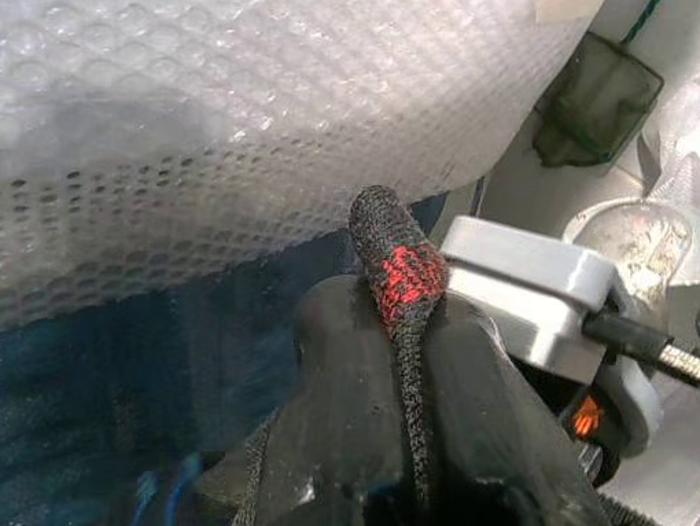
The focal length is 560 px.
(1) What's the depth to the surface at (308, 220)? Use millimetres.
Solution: 281 mm
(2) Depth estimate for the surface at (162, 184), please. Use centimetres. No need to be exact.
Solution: 20 cm
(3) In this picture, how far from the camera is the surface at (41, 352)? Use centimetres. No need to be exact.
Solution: 23 cm
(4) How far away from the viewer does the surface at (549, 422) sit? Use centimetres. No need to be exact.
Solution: 7 cm
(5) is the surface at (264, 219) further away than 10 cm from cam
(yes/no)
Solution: yes
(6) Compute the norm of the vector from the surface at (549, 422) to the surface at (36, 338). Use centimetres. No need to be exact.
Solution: 22 cm
